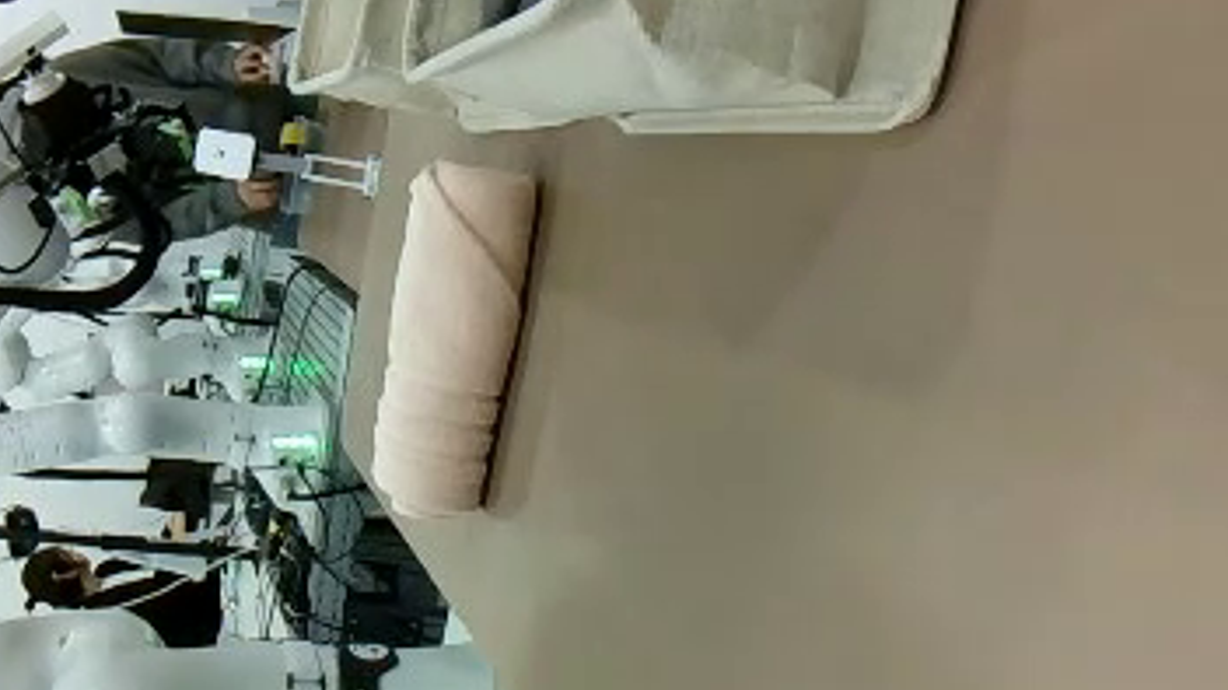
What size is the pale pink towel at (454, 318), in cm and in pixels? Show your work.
Physical span ~ 21.1 cm
Edge pixels: (425, 515), (477, 169)
Apparent span = sqrt((477 - 425)**2 + (515 - 169)**2) = 350 px
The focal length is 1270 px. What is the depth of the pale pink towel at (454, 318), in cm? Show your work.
Depth = focal length * physical span / apparent span = 1270 * 21.1 / 350 = 76.6 cm
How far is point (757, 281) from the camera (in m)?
0.486
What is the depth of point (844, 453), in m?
0.419
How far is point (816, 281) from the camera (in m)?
0.446
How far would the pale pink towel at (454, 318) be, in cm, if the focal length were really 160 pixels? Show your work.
Depth = focal length * physical span / apparent span = 160 * 21.1 / 350 = 9.6 cm
